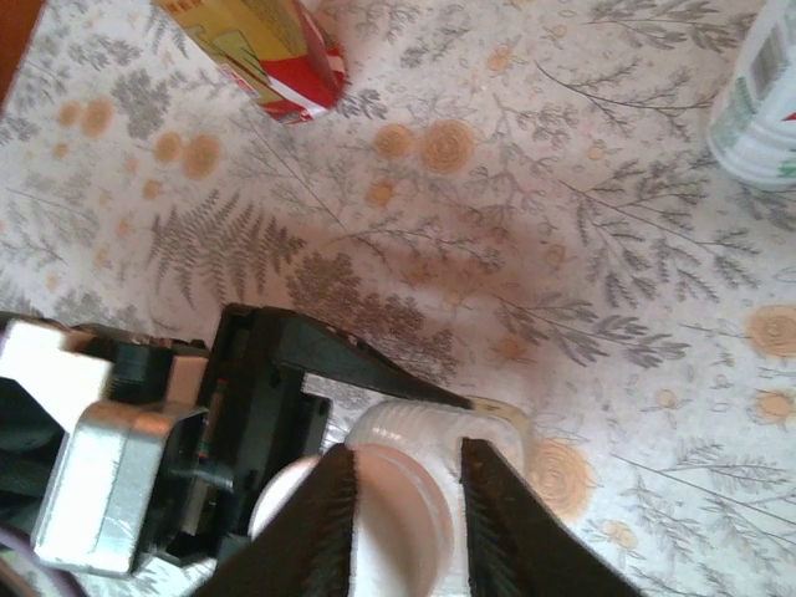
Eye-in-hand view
1. Holding the camera still, in which sideways direction must the white printed bottle near (x=761, y=106) be moved to be centred in the image? Return JSON.
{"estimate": "left"}
2. State whether the amber bottle near (x=269, y=49) appears to the left or right of the gripper in the photo. Return JSON.
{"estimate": "left"}
3. Is the white cap near (x=402, y=498) further than 2.3 cm from the axis the gripper points along? Return JSON.
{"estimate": false}
4. If the robot picked up the white cap near (x=402, y=498), which way would it have to carry it in the image to reach the amber bottle near (x=269, y=49), down or up? Return JSON.
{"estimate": "up"}
5. To bring the white printed bottle near (x=761, y=106) over to the white cap near (x=402, y=498), does the robot need to move it down or up in the image? Return JSON.
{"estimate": "down"}
